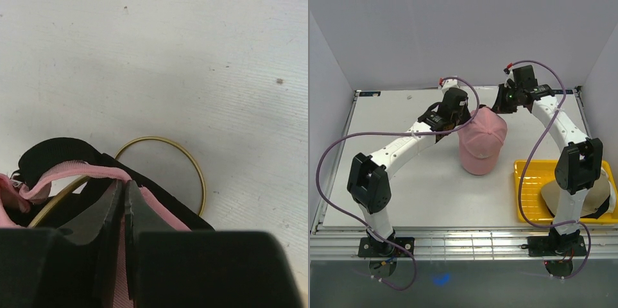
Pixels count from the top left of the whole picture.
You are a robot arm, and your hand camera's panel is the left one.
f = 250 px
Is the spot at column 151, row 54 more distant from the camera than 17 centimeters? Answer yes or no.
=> yes
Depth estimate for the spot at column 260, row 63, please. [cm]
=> 27.5 centimeters
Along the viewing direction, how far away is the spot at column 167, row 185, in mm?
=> 339 millimeters
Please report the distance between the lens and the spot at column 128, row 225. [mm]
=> 81 millimeters
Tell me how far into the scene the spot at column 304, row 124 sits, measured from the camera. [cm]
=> 26.8 centimeters
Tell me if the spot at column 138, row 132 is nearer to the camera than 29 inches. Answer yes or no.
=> yes
